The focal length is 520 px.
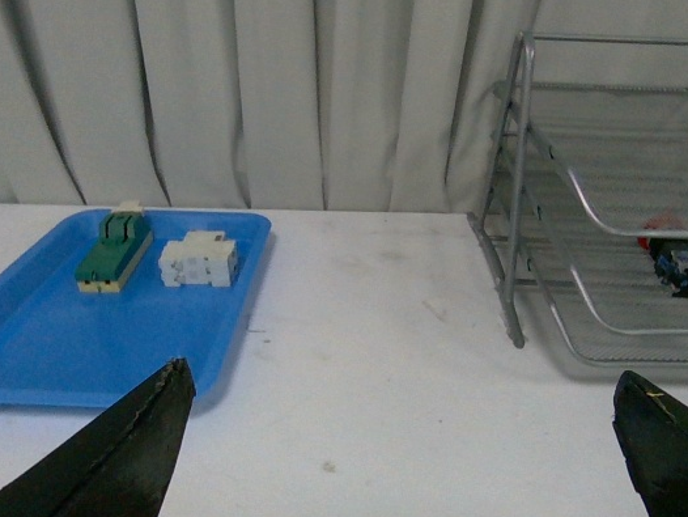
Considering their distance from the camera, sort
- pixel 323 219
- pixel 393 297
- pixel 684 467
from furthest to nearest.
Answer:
pixel 323 219 → pixel 393 297 → pixel 684 467

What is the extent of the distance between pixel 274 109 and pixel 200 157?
5.00 inches

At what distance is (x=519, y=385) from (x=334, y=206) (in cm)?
37.6

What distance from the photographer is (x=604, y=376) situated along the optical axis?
0.47 meters

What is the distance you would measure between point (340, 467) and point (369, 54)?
0.46 metres

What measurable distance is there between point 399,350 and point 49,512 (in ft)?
1.48

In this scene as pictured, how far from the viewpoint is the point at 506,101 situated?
0.58 meters

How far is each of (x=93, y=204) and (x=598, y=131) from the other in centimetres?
69.7

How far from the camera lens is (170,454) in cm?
9.2

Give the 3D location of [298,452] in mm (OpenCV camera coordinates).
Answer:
(-34, 148, 399)

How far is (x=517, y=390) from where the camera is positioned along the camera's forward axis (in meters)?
0.46

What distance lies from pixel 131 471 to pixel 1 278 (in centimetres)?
57.0

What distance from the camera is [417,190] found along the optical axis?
71.5cm

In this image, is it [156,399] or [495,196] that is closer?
[156,399]

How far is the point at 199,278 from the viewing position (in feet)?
1.90

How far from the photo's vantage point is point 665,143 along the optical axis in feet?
2.17

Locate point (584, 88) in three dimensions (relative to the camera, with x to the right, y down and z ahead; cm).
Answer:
(29.1, -20.6, 62.5)

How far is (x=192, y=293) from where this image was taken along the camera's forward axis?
1.875 ft

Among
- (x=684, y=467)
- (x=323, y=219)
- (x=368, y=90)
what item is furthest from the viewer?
(x=323, y=219)

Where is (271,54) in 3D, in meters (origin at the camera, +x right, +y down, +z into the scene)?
(-0.085, -0.240, 0.612)

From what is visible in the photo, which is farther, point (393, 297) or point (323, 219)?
point (323, 219)

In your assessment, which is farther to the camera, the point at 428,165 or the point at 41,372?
the point at 428,165

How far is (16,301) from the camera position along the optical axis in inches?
21.47
